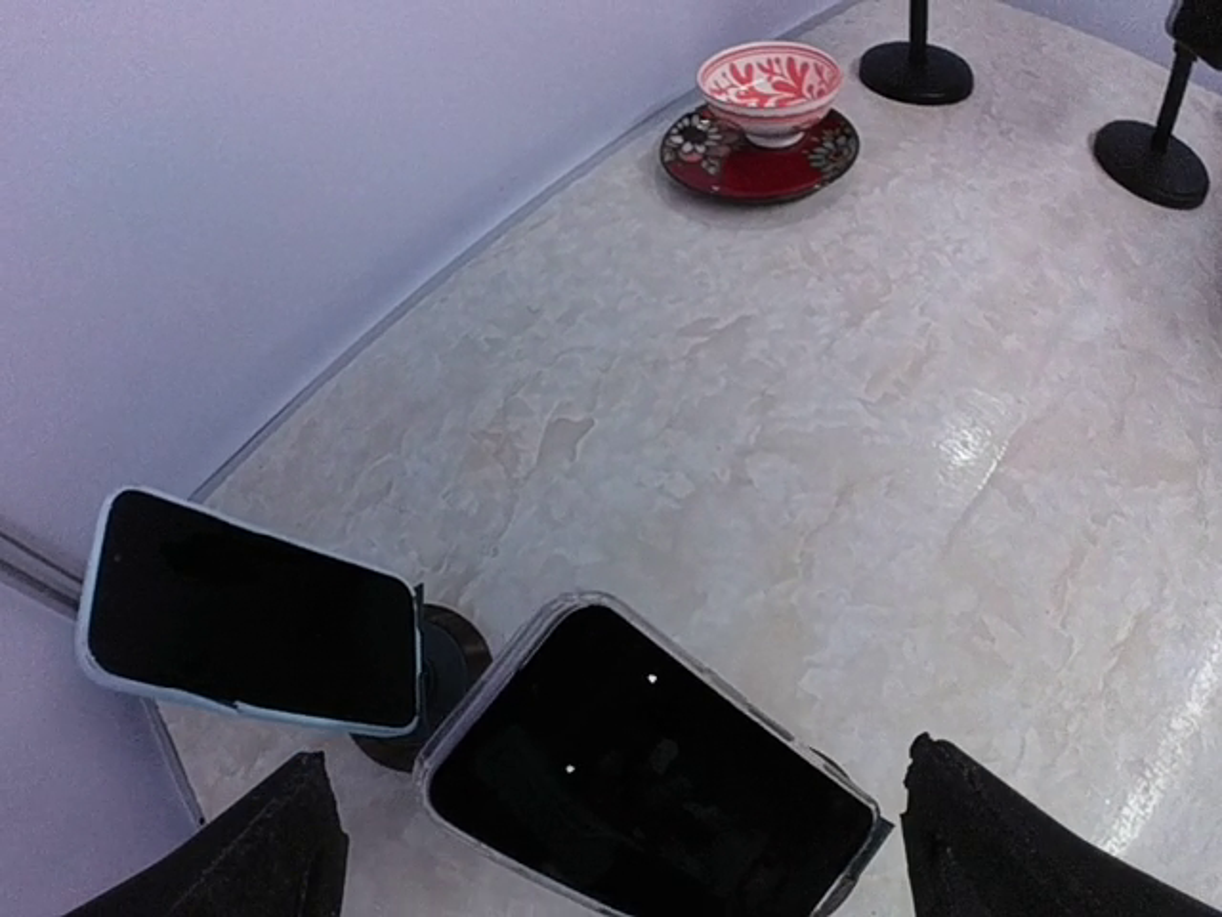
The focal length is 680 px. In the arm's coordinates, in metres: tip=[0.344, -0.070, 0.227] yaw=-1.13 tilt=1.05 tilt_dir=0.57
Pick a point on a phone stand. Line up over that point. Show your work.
Phone stand: pixel (455, 658)
Going straight down, the gripper lands at: (700, 817)
Offset right in the picture ≈ -0.135 m
Offset up in the picture ≈ 0.090 m
Picture right, in the arm's axes = (cos(yaw), sin(yaw)) = (cos(-1.13), sin(-1.13)) = (0.427, -0.904)
Picture up, in the arm's axes = (-sin(yaw), cos(yaw)) = (0.904, 0.427)
Move = offset right × picture right + offset up × picture up = -0.135 × (0.427, -0.904) + 0.090 × (0.904, 0.427) = (0.024, 0.160) m
Target = tip + move = (0.344, -0.070) + (0.024, 0.160) = (0.368, 0.090) m
Length of the move = √(0.024² + 0.160²) = 0.162 m
Already lined up (within 0.02 m)? 0.162 ≥ 0.02, so no
